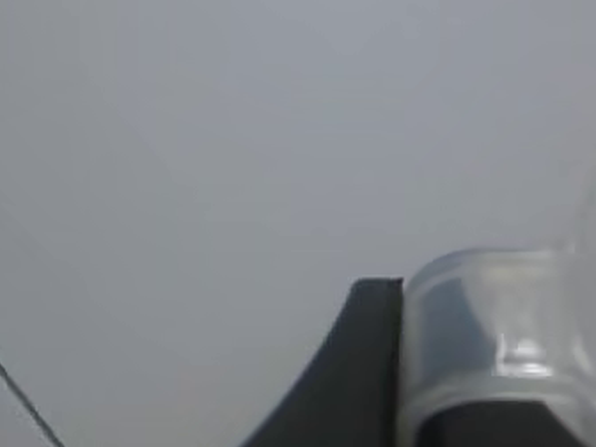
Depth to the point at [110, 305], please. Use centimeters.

About 44.4 cm.

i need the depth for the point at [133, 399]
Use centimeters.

Somewhere near 44.5 cm.

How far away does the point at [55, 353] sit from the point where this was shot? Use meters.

Depth: 0.445 m.

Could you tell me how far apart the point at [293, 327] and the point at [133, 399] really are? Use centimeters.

~7.9 cm

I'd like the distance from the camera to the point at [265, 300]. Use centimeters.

Estimated at 44.0 cm.

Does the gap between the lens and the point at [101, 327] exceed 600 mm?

nope

